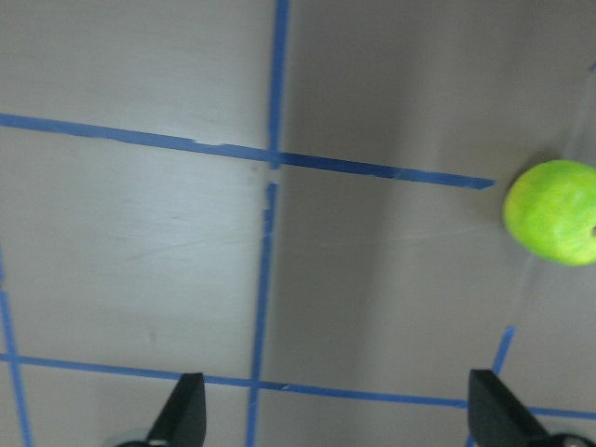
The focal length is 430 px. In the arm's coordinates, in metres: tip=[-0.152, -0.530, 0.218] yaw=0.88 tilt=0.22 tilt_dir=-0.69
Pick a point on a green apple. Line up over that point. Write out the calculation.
Green apple: at (549, 209)
Spot straight below the gripper: (315, 206)
Offset right in the image ≈ 0.173 m
Offset up in the image ≈ 0.008 m
Image right, in the arm's axes = (cos(yaw), sin(yaw)) = (cos(0.88), sin(0.88)) = (0.637, 0.771)
Image up, in the arm's axes = (-sin(yaw), cos(yaw)) = (-0.771, 0.637)
Move = offset right · image right + offset up · image up = 0.173 · (0.637, 0.771) + 0.008 · (-0.771, 0.637) = (0.104, 0.138) m
Target = tip + move = (-0.152, -0.530) + (0.104, 0.138) = (-0.048, -0.392) m
Distance to move = √(0.104² + 0.138²) = 0.173 m
Lined up already (within 0.02 m)? 0.173 ≥ 0.02, so no
